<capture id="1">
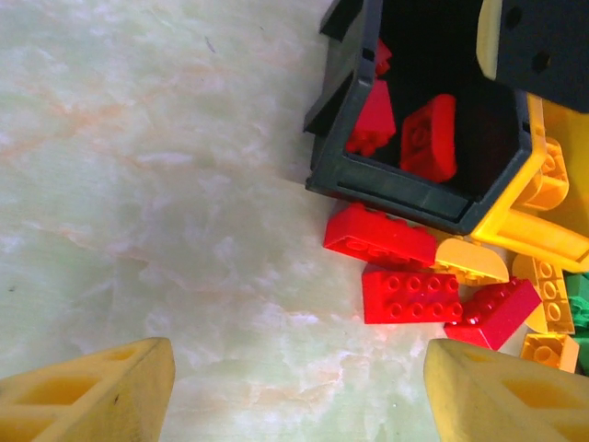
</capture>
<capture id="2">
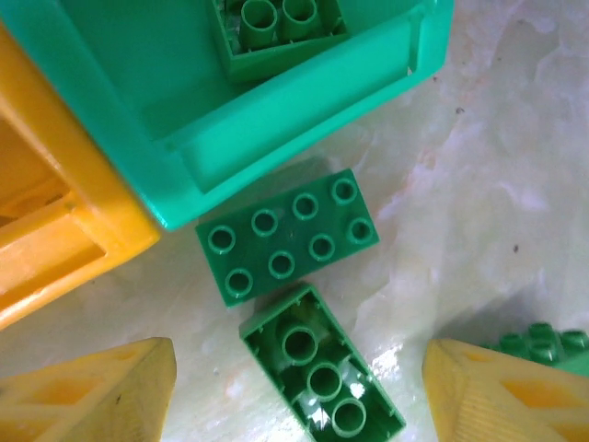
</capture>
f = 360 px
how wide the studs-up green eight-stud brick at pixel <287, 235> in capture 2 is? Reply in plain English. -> I'd say 31 millimetres.
